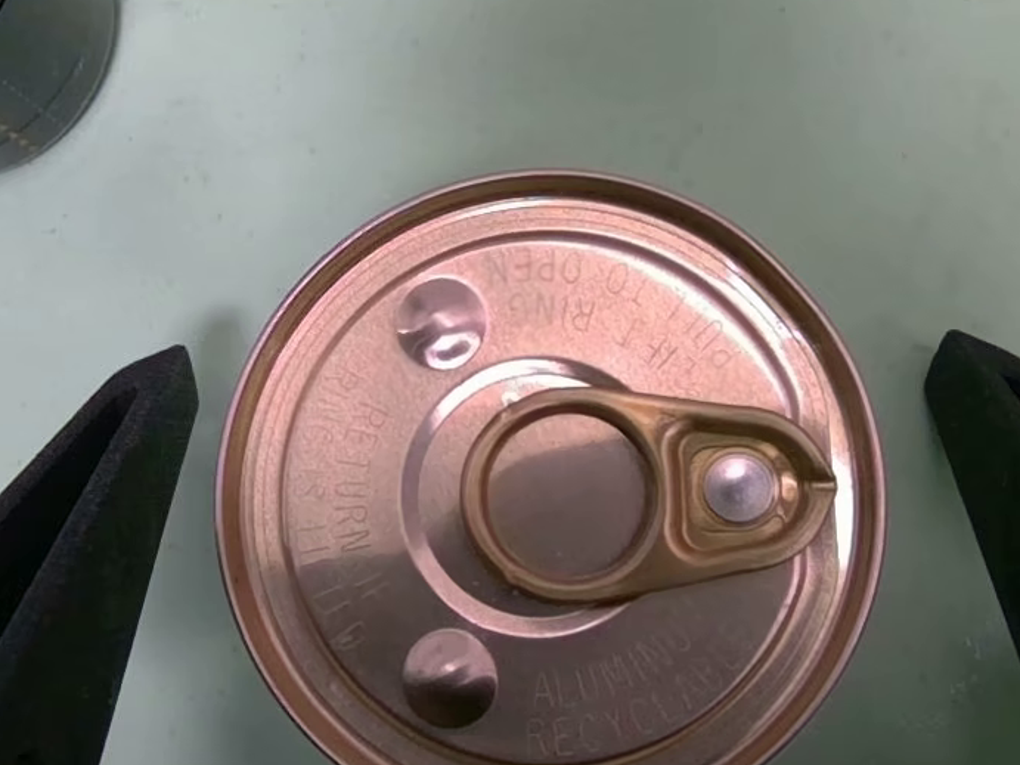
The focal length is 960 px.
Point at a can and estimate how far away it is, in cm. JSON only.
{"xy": [555, 480], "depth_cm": 9.0}
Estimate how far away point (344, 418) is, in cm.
10.2
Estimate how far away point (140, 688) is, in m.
0.134
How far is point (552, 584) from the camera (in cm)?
9.0
